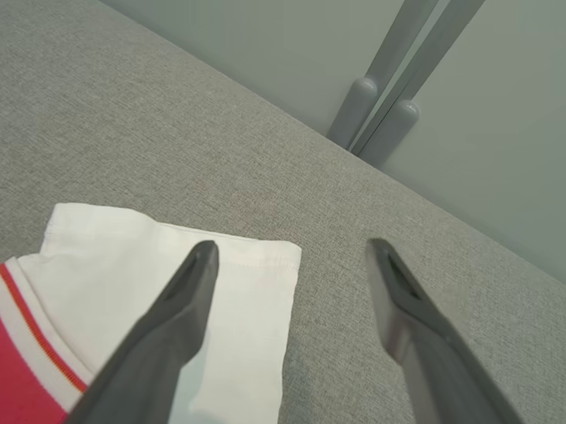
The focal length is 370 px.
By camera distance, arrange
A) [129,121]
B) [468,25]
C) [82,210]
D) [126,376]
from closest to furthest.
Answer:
[126,376], [82,210], [129,121], [468,25]

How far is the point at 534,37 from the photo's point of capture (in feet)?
1.331

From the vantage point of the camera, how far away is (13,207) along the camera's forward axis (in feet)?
0.631

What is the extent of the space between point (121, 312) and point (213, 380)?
5.6 centimetres

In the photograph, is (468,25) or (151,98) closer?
(151,98)

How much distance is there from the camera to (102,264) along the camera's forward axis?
7.26 inches

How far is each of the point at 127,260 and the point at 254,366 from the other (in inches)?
3.36

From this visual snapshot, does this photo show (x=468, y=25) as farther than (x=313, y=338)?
Yes

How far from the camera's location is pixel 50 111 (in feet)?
0.752

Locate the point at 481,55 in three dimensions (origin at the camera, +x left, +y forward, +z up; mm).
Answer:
(-238, 445, 187)

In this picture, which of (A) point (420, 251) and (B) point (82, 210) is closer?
(B) point (82, 210)

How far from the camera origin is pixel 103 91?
25.2 cm

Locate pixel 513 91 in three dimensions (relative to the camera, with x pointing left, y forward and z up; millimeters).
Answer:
(-282, 455, 148)

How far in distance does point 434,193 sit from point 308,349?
19.58 inches

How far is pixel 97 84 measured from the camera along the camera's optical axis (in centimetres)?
25.4

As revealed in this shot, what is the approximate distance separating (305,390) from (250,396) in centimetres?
3.0

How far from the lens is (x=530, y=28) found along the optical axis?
0.401 meters

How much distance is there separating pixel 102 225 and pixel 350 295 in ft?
0.483

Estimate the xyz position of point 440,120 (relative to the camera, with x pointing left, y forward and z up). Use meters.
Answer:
(-0.224, 0.530, 0.129)

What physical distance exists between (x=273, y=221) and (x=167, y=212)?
0.215 feet

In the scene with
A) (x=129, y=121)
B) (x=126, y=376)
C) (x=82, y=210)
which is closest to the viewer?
(x=126, y=376)

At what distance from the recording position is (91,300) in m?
0.177

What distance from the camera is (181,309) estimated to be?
82mm
